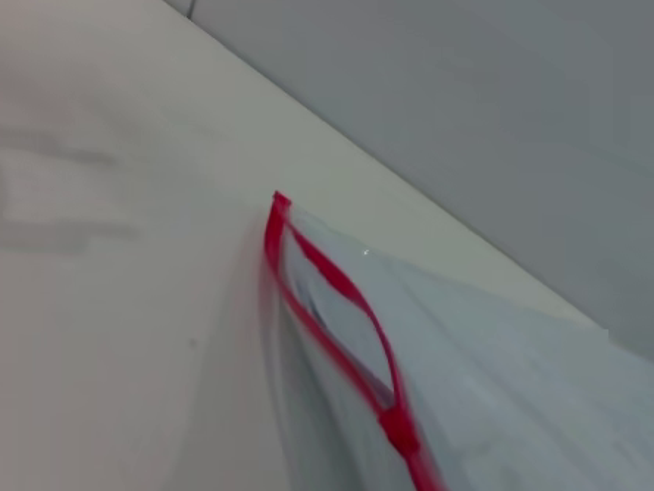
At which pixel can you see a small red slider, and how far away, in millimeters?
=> column 400, row 427, 349 mm
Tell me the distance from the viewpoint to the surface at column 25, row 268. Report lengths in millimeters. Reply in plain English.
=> Depth: 347 mm.
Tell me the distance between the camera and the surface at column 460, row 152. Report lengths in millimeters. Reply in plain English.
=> Roughly 499 mm from the viewpoint.
